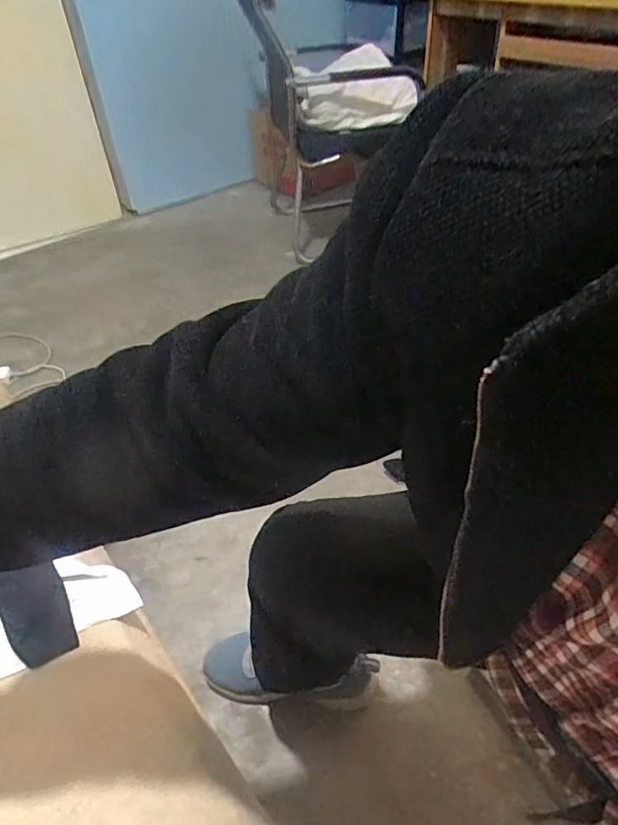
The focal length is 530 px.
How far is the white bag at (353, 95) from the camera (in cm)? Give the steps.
Opposite edges: (297, 90), (416, 90)
Real size ≈ 32.6 cm
Size in pixels = 416 − 297 = 119 px
Depth = focal length × real size ÷ size in pixels = 530 × 32.6 ÷ 119 = 145.2 cm
